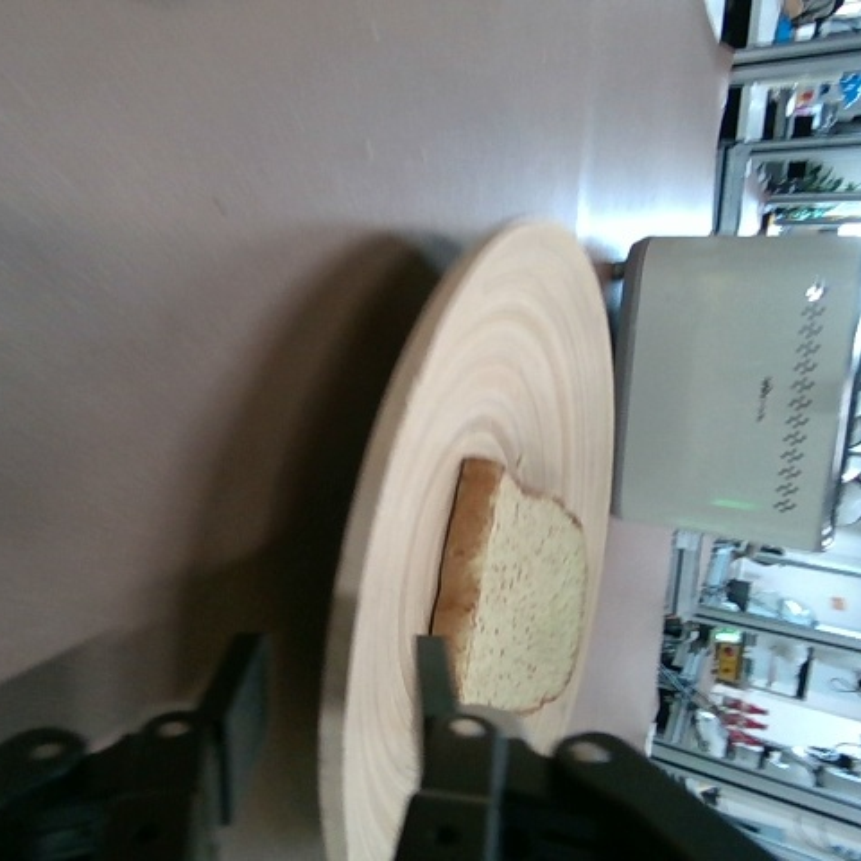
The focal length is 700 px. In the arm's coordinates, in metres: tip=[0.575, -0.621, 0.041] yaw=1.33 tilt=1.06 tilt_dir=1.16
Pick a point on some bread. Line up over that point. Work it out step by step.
Bread: at (513, 564)
Where the gripper would land: (199, 654)
Offset right in the picture: about 0.156 m
Offset up in the picture: about -0.028 m (as if seen from straight overhead; perspective puts the point's pixel above the landing spot)
Picture right, in the arm's axes = (cos(yaw), sin(yaw)) = (cos(1.33), sin(1.33)) = (0.238, 0.971)
Picture up, in the arm's axes = (-sin(yaw), cos(yaw)) = (-0.971, 0.238)
Move = offset right * picture right + offset up * picture up = 0.156 * (0.238, 0.971) + (-0.028) * (-0.971, 0.238) = (0.064, 0.145) m
Goal = tip + move = (0.575, -0.621) + (0.064, 0.145) = (0.639, -0.476) m
Distance to move = sqrt(0.064^2 + 0.145^2) = 0.158 m
Lined up before the move (within 0.02 m)? 0.158 >= 0.02, so no
